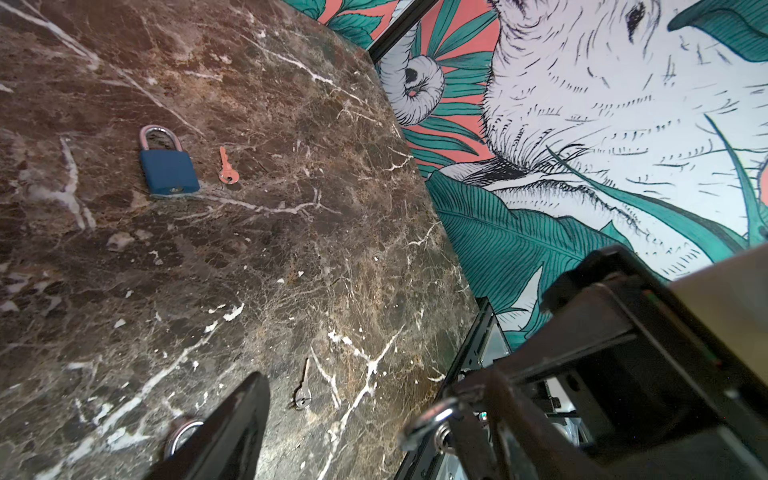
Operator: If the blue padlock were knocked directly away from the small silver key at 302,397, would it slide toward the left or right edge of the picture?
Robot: Left.
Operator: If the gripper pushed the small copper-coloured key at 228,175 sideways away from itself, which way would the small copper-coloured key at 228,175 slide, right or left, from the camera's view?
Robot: Left.
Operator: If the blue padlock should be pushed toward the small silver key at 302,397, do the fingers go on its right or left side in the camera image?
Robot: Left.
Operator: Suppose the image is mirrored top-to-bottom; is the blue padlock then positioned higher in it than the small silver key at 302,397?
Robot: No.
